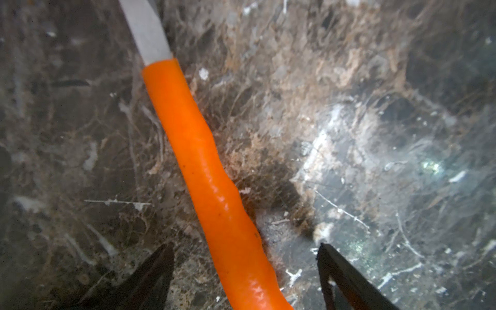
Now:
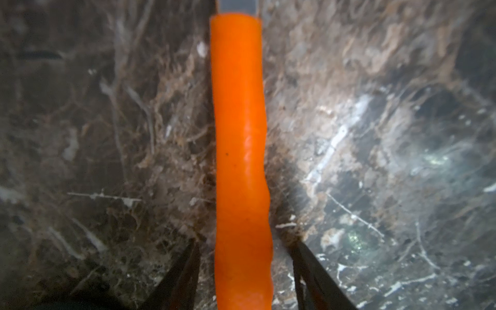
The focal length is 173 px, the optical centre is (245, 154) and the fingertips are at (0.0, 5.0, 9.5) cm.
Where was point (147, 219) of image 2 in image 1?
[155, 222]
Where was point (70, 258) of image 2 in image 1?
[82, 265]
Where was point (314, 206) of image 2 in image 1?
[304, 202]
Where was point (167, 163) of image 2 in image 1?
[174, 169]
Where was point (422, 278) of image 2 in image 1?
[410, 268]
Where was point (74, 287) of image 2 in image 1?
[84, 295]
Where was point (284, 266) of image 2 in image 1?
[281, 262]
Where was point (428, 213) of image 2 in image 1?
[405, 204]
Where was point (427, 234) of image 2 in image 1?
[407, 224]
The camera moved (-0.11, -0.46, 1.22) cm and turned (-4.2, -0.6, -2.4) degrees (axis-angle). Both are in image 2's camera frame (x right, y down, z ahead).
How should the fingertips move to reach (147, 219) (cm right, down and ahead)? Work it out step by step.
In image 1: (155, 222)
Lens distortion: small
Without the rotation = (155, 222) rotated by (4.2, 0.6, 2.4) degrees = (157, 204)
Parallax in y = 204 - 219 = -15 px
Pixels from centre = 204 - 154 = 50 px
Depth = (focal length × move down - pixels from centre × move ahead) / parallax = (173 × (-0.46) - 50 × 1.22) / (-15) = (-79.58 - 61) / (-15) = -140.58 / (-15) = 9.4 cm
Right of the camera ≈ -5.3 cm
Down from the camera ≈ 3.3 cm
Offset = (right, down, depth) - fingertips = (-5.3, 3.3, 9.4) - (0.0, 5.0, 9.5) = (-5.3, -1.7, -0.1) cm
Between the fingers? no
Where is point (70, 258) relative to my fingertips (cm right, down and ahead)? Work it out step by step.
In image 1: (82, 265)
Lens distortion: small
Without the rotation = (82, 265) rotated by (4.2, 0.6, 2.4) degrees = (88, 241)
Parallax in x = 88 - 70 = 18 px
Pixels from centre = 88 - 245 = -157 px
Depth = (focal length × move right - pixels from centre × move ahead) / parallax = (173 × (-0.11) - (-157) × 1.22) / 18 = (-19.03 - (-191.54)) / 18 = 172.51 / 18 = 9.6 cm
Right of the camera ≈ -9.8 cm
Down from the camera ≈ 5.4 cm
Offset = (right, down, depth) - fingertips = (-9.8, 5.4, 9.6) - (0.0, 5.0, 9.5) = (-9.8, 0.4, 0.1) cm
Between the fingers? no
